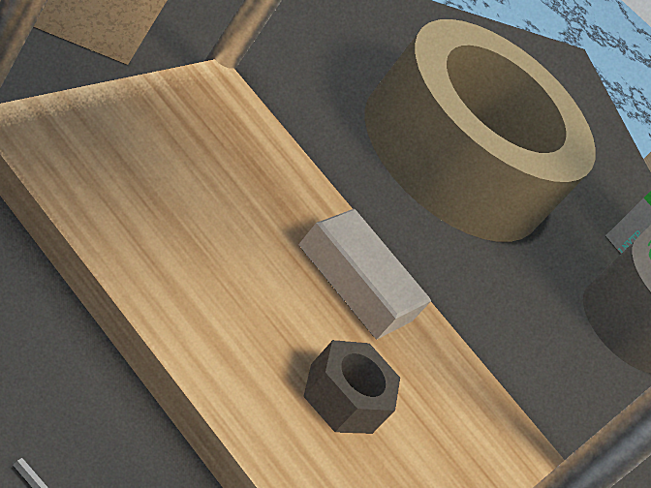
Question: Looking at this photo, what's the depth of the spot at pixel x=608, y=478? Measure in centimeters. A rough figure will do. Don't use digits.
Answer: Thirty-nine centimetres

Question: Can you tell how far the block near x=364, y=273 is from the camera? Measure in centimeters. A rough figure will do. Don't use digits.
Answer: Fifty-seven centimetres

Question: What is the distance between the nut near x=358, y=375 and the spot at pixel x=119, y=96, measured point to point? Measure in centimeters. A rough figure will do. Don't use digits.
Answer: Sixteen centimetres

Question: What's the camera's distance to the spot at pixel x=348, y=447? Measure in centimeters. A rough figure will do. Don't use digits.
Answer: Fifty-three centimetres

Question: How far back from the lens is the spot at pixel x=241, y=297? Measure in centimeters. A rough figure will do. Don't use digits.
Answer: Fifty-five centimetres

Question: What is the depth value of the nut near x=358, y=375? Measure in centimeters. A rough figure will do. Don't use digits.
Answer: Fifty-four centimetres

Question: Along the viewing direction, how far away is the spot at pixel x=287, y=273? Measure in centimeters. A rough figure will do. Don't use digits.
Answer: Fifty-seven centimetres

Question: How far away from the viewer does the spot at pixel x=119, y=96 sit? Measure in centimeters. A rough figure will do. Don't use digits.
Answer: Fifty-nine centimetres

